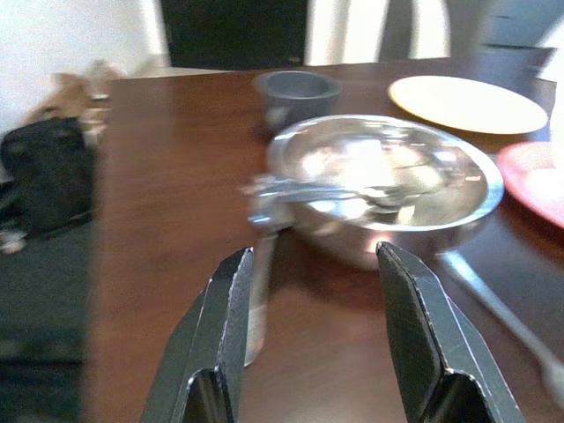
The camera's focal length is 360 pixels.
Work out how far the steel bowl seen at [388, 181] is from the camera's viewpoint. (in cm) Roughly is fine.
32 centimetres
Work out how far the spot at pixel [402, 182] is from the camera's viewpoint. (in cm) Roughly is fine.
32 centimetres
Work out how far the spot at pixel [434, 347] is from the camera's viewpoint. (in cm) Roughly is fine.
7 centimetres
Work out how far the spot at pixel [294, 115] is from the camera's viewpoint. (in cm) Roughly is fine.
41 centimetres
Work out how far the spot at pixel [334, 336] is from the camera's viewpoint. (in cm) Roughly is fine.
24 centimetres
